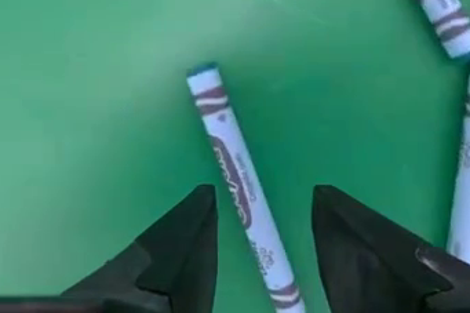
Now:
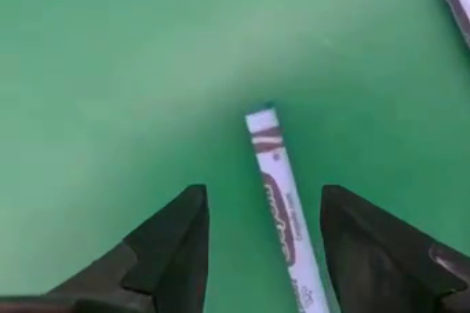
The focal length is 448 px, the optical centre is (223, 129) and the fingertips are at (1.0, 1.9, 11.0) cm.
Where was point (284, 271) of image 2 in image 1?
[242, 234]
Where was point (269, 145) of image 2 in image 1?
[214, 107]
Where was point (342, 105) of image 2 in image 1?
[288, 61]
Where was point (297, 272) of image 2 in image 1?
[254, 234]
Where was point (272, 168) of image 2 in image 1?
[219, 131]
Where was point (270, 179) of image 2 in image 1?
[219, 142]
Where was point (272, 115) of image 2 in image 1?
[214, 75]
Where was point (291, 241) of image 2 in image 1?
[246, 204]
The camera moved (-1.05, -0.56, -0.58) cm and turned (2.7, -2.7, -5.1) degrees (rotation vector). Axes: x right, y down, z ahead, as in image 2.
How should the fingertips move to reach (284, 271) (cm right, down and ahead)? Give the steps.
In image 1: (242, 234)
Lens distortion: small
Without the rotation = (242, 234) rotated by (-2.7, 2.7, 5.1) degrees = (253, 259)
Disparity in x = 253 − 284 = -31 px
Pixels from centre = 253 − 223 = 30 px
Depth = (focal length × move right − pixels from centre × move ahead) / disparity = (448 × (-1.05) − 30 × (-0.58)) / (-31) = (-470.4 − (-17.4)) / (-31) = -453 / (-31) = 14.6 cm
Right of the camera = (x − centre x) × depth / focal length = (284 − 223) × 14.6 / 448 = 2.0 cm
Down from the camera = (y − centre y) × depth / focal length = (271 − 129) × 14.6 / 448 = 4.6 cm
From the fingertips = (right, down, depth) − fingertips = (2.0, 4.6, 14.6) − (1.0, 1.9, 11.0) = (1.0, 2.7, 3.6) cm
Between the fingers? no
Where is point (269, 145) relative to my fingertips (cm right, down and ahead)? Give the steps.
In image 1: (214, 107)
Lens distortion: small
Without the rotation = (214, 107) rotated by (-2.7, 2.7, 5.1) degrees = (236, 128)
Disparity in x = 236 − 269 = -33 px
Pixels from centre = 236 − 223 = 13 px
Depth = (focal length × move right − pixels from centre × move ahead) / disparity = (448 × (-1.05) − 13 × (-0.58)) / (-33) = (-470.4 − (-7.54)) / (-33) = -462.86 / (-33) = 14.0 cm
Right of the camera = (x − centre x) × depth / focal length = (269 − 223) × 14.0 / 448 = 1.4 cm
Down from the camera = (y − centre y) × depth / focal length = (145 − 129) × 14.0 / 448 = 0.5 cm
From the fingertips = (right, down, depth) − fingertips = (1.4, 0.5, 14.0) − (1.0, 1.9, 11.0) = (0.4, -1.4, 3.0) cm
Between the fingers? no
